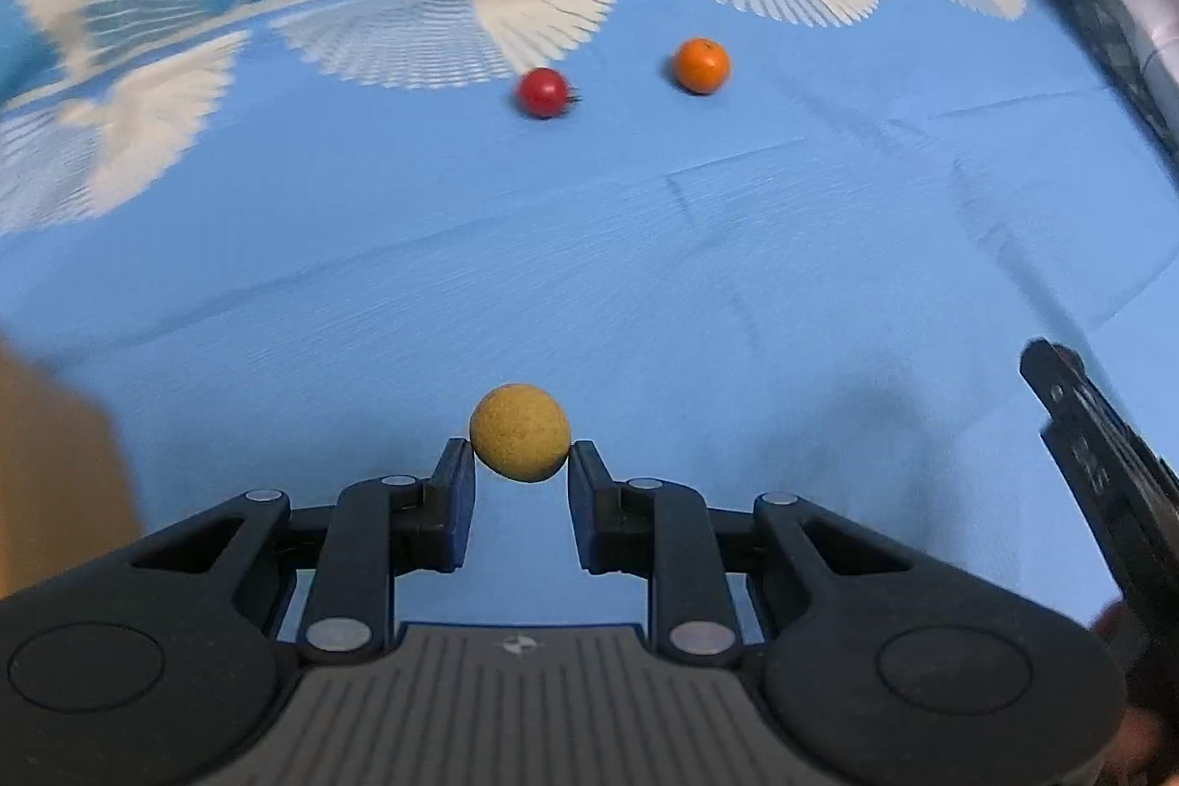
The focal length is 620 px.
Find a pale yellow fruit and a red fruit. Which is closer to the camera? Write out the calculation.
Pale yellow fruit: at (520, 427), depth ≈ 14.3 cm
Red fruit: at (543, 93), depth ≈ 36.1 cm
Depths: 14.3 < 36.1
Answer: pale yellow fruit
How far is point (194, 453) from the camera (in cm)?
27.6
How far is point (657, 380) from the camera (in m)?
0.300
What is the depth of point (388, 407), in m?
0.291
